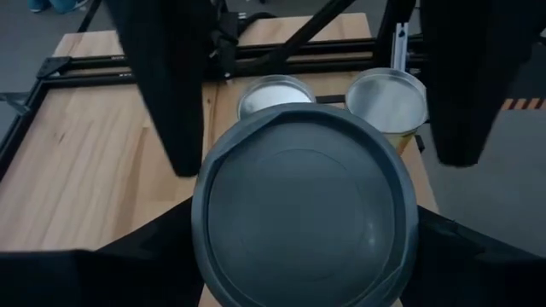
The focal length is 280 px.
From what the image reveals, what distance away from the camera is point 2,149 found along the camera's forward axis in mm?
531

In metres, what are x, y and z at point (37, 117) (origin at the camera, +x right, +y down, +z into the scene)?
(-0.513, -0.085, 0.589)

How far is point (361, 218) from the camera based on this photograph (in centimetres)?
8.8

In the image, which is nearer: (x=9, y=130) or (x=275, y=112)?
(x=275, y=112)

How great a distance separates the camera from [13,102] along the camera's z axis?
579 millimetres

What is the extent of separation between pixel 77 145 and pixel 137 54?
0.586 m

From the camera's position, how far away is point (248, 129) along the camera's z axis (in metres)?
0.087

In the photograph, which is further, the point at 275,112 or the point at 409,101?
the point at 409,101

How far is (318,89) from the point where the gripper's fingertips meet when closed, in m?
0.492

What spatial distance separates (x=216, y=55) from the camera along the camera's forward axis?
1.910 ft

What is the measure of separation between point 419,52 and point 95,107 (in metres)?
0.698

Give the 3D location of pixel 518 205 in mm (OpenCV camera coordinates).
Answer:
(1084, 216, 1217)

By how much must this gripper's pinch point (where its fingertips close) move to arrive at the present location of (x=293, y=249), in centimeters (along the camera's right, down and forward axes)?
(-0.5, 1.0, -2.4)

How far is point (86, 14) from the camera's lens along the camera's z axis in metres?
2.279

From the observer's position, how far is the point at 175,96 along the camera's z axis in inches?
3.24

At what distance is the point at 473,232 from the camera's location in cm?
7.1

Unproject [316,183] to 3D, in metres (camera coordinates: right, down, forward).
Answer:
(0.013, 0.009, 0.089)

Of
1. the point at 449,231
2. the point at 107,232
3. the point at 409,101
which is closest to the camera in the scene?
the point at 449,231

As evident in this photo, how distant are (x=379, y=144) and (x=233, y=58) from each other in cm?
56.4

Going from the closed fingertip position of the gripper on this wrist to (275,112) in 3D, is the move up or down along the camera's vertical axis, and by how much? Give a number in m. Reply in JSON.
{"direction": "up", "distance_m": 0.033}

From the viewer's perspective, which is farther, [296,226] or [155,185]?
[155,185]

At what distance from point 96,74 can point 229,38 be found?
1.045 ft

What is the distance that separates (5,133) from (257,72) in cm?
56.1

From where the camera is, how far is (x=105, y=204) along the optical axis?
0.477 metres

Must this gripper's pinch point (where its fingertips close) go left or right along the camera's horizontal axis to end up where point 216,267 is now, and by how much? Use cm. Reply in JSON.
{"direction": "left", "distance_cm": 2.8}

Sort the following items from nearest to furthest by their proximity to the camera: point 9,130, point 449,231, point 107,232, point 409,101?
1. point 449,231
2. point 409,101
3. point 107,232
4. point 9,130

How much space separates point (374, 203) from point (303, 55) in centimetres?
57.8
